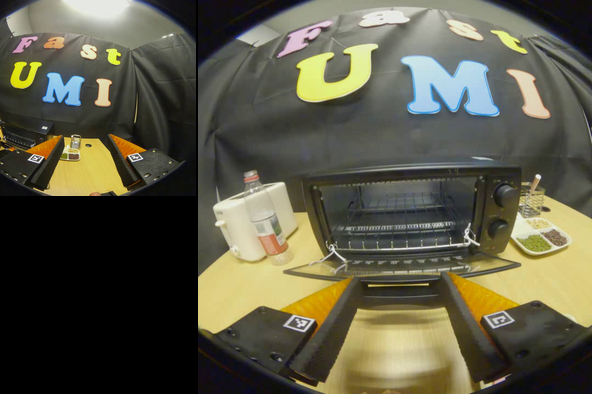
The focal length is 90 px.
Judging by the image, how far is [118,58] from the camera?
0.881 meters

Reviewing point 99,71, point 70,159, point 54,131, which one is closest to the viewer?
point 70,159

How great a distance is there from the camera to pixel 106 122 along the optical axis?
2.532ft

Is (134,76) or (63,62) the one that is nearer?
(63,62)

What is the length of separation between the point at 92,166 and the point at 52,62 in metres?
0.934

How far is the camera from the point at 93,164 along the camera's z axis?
350mm

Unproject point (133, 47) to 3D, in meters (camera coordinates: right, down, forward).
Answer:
(0.539, -0.810, 0.988)

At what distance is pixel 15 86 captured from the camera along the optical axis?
20.51 inches

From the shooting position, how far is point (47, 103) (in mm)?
622

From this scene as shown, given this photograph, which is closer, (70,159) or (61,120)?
(70,159)

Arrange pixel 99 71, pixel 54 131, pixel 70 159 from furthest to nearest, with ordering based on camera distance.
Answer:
1. pixel 99 71
2. pixel 54 131
3. pixel 70 159

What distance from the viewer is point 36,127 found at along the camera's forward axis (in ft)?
1.227

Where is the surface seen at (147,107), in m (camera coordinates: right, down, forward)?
(0.492, 0.102, 0.757)

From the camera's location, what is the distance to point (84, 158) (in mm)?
408

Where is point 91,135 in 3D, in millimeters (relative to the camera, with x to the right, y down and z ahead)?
(-50, 380, 722)

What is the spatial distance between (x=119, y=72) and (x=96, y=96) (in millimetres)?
386

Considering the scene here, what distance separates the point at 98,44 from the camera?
0.819 m

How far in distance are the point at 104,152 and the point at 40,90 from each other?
0.742 meters

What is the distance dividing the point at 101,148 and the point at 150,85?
786mm

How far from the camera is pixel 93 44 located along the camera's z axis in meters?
0.799

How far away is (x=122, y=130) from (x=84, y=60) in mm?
857

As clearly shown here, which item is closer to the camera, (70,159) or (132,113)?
(70,159)

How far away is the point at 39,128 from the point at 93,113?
46.3 centimetres
